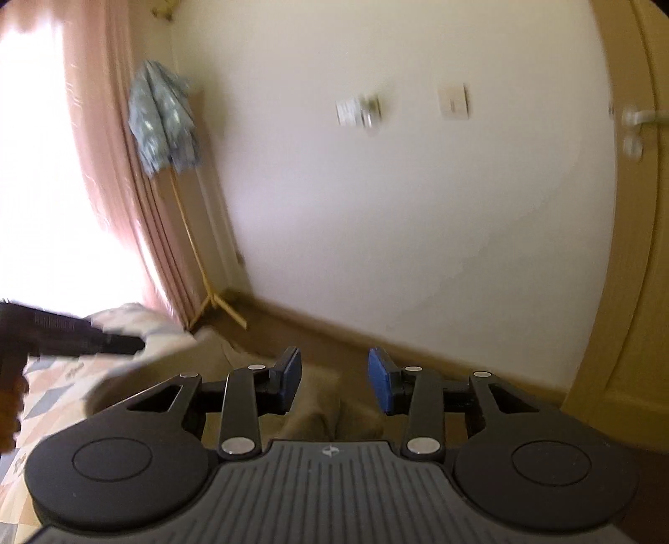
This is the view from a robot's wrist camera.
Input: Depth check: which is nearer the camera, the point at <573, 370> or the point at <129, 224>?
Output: point at <573, 370>
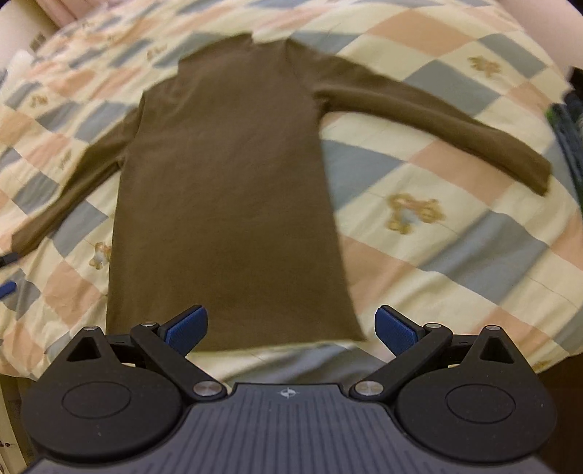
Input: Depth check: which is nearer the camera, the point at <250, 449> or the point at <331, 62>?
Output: point at <250, 449>
